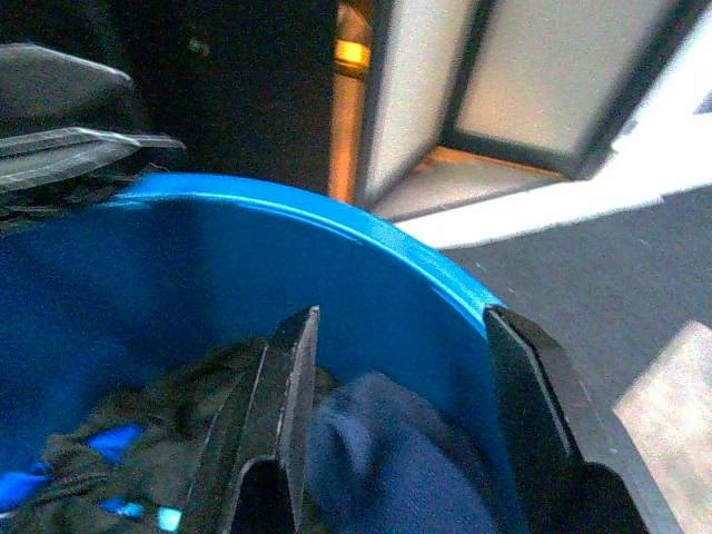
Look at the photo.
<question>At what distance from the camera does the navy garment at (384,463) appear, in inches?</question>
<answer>approx. 7.9 inches</answer>
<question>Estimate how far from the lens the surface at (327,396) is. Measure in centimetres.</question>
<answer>approx. 25.2 centimetres</answer>
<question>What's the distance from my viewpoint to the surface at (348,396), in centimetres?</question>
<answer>approx. 23.4 centimetres</answer>
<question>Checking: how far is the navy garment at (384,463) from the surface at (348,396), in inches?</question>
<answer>approx. 1.7 inches</answer>
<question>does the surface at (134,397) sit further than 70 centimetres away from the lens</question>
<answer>no</answer>
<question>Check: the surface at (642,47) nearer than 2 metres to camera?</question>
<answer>yes</answer>
